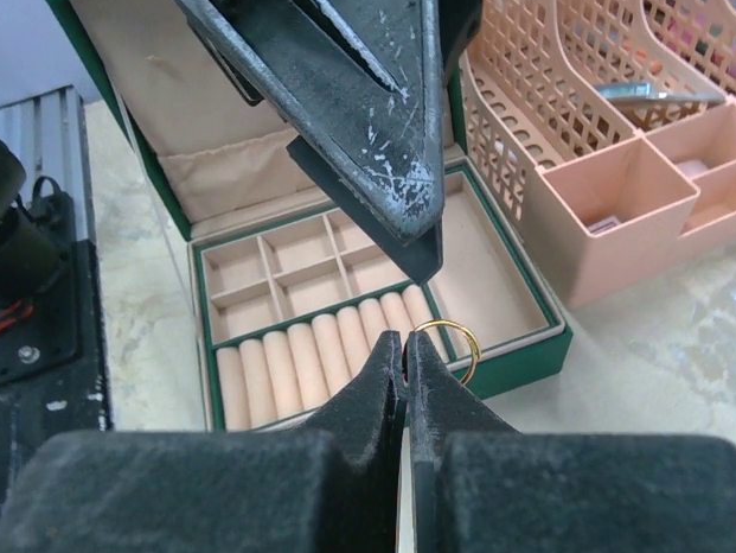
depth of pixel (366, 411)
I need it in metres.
0.086
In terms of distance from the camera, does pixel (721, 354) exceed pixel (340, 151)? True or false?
true
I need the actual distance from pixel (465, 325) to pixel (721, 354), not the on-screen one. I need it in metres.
0.184
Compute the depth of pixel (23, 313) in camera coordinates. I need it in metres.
0.442
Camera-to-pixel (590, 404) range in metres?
0.335
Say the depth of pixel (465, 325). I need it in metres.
0.339
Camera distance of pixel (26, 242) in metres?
0.431
